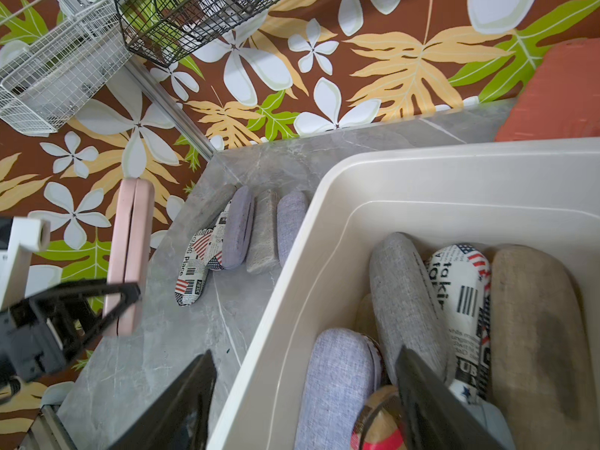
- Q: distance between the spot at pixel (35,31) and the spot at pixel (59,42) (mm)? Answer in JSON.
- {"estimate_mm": 46}
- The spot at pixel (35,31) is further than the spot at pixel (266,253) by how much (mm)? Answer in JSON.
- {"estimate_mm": 73}
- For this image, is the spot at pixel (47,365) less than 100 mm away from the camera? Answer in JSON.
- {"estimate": false}
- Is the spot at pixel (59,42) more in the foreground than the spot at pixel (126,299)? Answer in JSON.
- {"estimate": false}
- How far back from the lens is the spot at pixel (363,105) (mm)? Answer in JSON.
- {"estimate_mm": 543}
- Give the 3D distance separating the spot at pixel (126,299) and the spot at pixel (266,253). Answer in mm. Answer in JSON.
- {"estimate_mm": 218}
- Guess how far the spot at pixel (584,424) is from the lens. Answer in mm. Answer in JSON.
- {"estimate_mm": 168}
